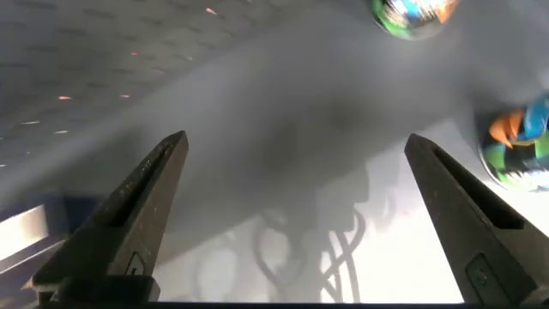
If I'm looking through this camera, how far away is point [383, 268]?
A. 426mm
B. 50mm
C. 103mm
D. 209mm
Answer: D.
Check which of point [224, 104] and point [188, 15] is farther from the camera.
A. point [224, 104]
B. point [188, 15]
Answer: A.
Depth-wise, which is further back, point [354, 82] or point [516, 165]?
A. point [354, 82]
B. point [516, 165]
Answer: A.
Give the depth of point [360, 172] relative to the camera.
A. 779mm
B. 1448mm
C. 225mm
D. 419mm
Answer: C.
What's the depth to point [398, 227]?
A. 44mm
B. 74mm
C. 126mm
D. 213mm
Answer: D.
